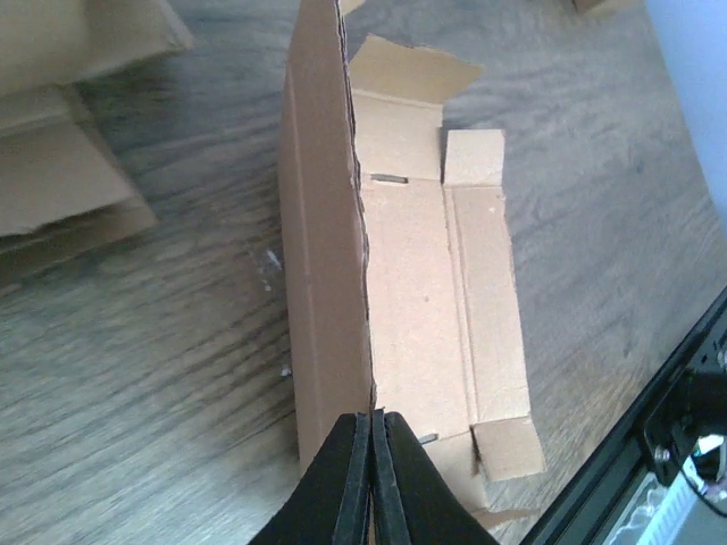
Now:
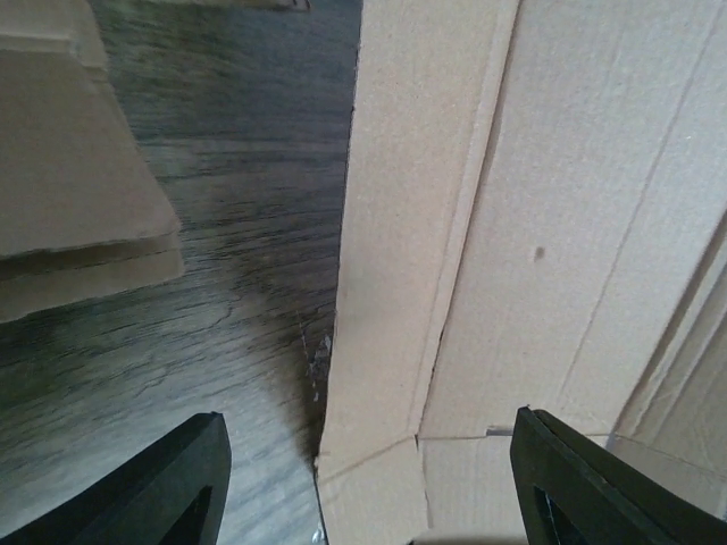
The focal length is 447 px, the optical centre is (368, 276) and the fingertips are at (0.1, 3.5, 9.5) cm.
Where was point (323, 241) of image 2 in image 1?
[255, 190]
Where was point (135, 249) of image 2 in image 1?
[115, 209]
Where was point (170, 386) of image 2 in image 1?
[170, 289]
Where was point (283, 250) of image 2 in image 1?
[226, 201]
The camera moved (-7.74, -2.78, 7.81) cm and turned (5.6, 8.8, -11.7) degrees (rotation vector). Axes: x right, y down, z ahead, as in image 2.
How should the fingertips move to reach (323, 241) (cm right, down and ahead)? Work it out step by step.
In image 1: (255, 190)
Lens distortion: small
With the camera's turn undone = (255, 190) rotated by (-5.6, -8.8, 11.7) degrees = (198, 202)
Parallax in x = 198 - 323 = -125 px
Pixels from centre = 198 - 368 = -170 px
Depth = (focal length * move right - pixels from centre * move ahead) / parallax = (447 * (-7.74) - (-170) * 7.81) / (-125) = (-3459.78 - (-1327.7)) / (-125) = -2132.08 / (-125) = 17.1 cm
Right of the camera = (x - centre x) * depth / focal length = (323 - 368) * 17.1 / 447 = -1.7 cm
Down from the camera = (y - centre y) * depth / focal length = (241 - 276) * 17.1 / 447 = -1.3 cm
Offset = (right, down, depth) - fingertips = (-1.7, -1.3, 17.1) - (0.1, 3.5, 9.5) = (-1.8, -4.8, 7.6) cm
Would closing now pinch that exact spot? no
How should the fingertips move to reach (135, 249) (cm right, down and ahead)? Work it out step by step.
In image 1: (115, 209)
Lens distortion: small
With the camera's turn undone = (115, 209) rotated by (-5.6, -8.8, 11.7) degrees = (38, 187)
Parallax in x = 38 - 135 = -97 px
Pixels from centre = 38 - 368 = -330 px
Depth = (focal length * move right - pixels from centre * move ahead) / parallax = (447 * (-7.74) - (-330) * 7.81) / (-97) = (-3459.78 - (-2577.3)) / (-97) = -882.48 / (-97) = 9.1 cm
Right of the camera = (x - centre x) * depth / focal length = (135 - 368) * 9.1 / 447 = -4.7 cm
Down from the camera = (y - centre y) * depth / focal length = (249 - 276) * 9.1 / 447 = -0.5 cm
Offset = (right, down, depth) - fingertips = (-4.7, -0.5, 9.1) - (0.1, 3.5, 9.5) = (-4.8, -4.0, -0.4) cm
Would closing now pinch that exact spot? no
